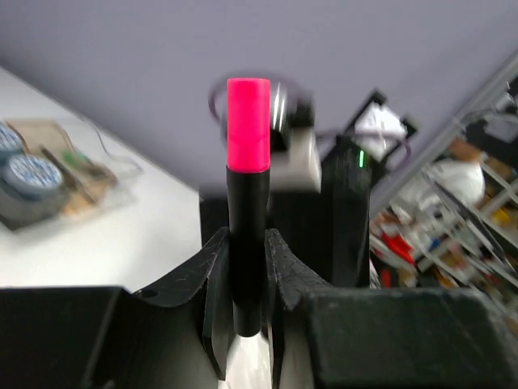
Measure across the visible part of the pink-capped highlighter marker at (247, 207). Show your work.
True size: about 1.4 cm
Edges: (229, 207), (265, 207)
Apparent size = 265 - 229 = 36 px
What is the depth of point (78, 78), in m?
0.77
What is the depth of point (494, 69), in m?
0.72
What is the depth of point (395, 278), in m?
1.05
